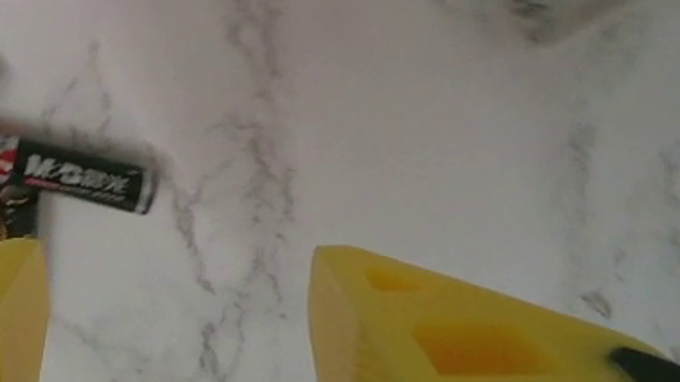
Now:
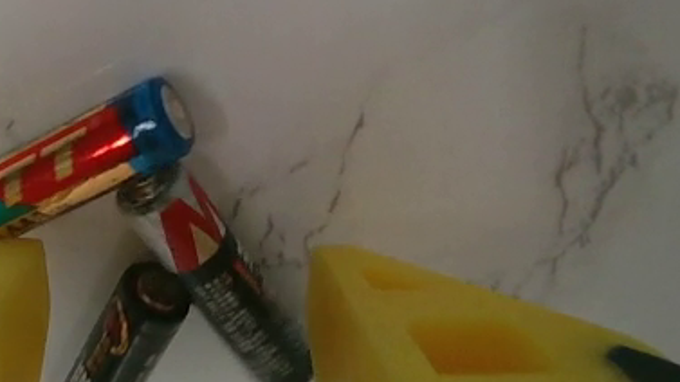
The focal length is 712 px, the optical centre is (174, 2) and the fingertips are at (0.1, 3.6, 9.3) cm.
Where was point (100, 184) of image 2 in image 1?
out of view
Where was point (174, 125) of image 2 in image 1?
out of view
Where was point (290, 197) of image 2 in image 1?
[77, 107]
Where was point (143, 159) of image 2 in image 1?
out of view
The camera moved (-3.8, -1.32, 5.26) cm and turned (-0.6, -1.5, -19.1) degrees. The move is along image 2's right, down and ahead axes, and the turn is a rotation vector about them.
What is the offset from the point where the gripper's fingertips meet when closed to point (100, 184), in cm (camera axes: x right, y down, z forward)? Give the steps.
Same point in image 1: out of view, so can't triangulate
Depth by eye ≈ 8.4 cm
Right of the camera = (x - centre x) · depth / focal length = (100 - 174) · 8.4 / 712 = -0.9 cm
Down from the camera = (y - centre y) · depth / focal length = (184 - 2) · 8.4 / 712 = 2.1 cm
Offset = (right, down, depth) - fingertips = (-0.9, 2.1, 8.4) - (0.1, 3.6, 9.3) = (-1.0, -1.5, -0.9) cm
Would closing now pinch that exact spot? maybe
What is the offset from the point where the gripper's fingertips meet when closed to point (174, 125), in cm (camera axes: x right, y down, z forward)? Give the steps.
Same point in image 1: out of view, so can't triangulate
Depth by eye ≈ 8.3 cm
Right of the camera = (x - centre x) · depth / focal length = (174 - 174) · 8.3 / 712 = 0.0 cm
Down from the camera = (y - centre y) · depth / focal length = (125 - 2) · 8.3 / 712 = 1.4 cm
Offset = (right, down, depth) - fingertips = (0.0, 1.4, 8.3) - (0.1, 3.6, 9.3) = (-0.1, -2.2, -1.0) cm
Would closing now pinch that exact spot? no
